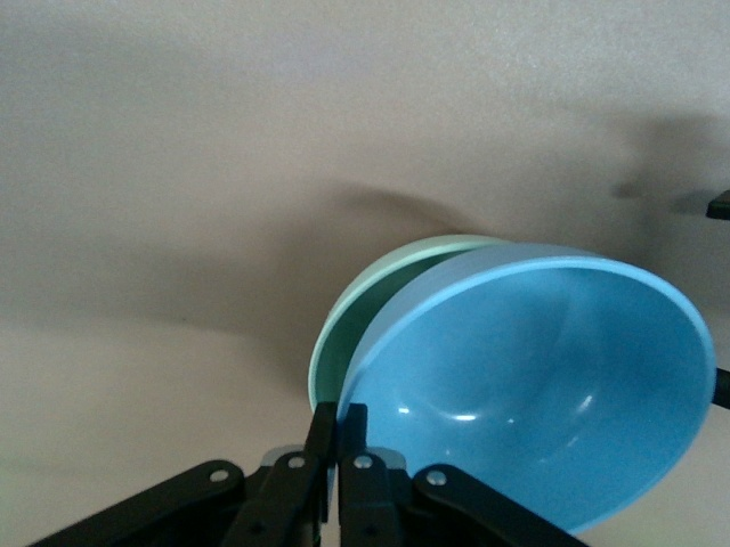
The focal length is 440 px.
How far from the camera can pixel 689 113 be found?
206 millimetres

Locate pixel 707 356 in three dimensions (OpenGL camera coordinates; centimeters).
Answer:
(10.7, -2.5, -13.9)

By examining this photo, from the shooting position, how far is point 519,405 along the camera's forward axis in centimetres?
20.3

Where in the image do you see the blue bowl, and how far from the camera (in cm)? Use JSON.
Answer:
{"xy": [537, 382], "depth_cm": 19.9}

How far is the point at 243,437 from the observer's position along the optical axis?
27.8 centimetres

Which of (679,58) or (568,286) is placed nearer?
(568,286)

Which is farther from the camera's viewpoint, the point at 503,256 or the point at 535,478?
the point at 535,478

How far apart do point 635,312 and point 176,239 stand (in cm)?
20.4

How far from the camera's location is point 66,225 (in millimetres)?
213

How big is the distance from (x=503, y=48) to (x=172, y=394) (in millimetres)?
253

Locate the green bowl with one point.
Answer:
(378, 299)

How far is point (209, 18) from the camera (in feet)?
0.587

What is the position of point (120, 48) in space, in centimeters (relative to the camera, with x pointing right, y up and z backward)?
(-10.3, 9.6, -18.2)

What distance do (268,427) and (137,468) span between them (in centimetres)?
9.3

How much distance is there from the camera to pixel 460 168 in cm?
21.2

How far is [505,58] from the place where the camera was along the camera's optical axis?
19.2 cm

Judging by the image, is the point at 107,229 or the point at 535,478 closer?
the point at 535,478

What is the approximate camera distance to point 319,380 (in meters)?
0.190

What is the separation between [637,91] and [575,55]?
0.035 m
